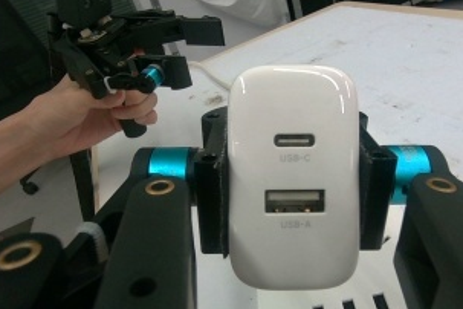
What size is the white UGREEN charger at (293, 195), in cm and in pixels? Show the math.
Physical size ≈ 5.9 cm
Endpoints: (293, 66), (293, 288)
Size in the image = 288 − 66 = 222 px
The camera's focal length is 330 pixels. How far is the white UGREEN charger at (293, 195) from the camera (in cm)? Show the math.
Depth = focal length × physical size ÷ size in the image = 330 × 5.9 ÷ 222 = 8.8 cm
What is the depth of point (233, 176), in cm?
9.0
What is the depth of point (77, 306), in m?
0.060
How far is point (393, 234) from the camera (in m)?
0.172
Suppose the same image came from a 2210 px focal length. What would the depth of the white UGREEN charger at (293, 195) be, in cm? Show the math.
Depth = focal length × physical size ÷ size in the image = 2210 × 5.9 ÷ 222 = 58.7 cm
